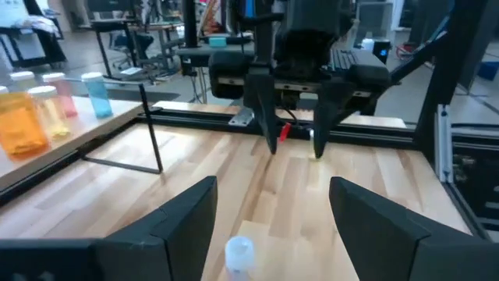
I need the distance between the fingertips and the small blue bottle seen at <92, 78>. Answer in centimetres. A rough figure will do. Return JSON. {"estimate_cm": 35}
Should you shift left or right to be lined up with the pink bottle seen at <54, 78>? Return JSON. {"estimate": "left"}
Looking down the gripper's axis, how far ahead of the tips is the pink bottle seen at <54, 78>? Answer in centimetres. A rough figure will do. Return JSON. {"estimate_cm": 26}
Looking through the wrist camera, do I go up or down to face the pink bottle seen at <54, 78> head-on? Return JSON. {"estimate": "up"}
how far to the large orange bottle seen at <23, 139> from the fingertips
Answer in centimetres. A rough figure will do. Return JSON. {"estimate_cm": 31}
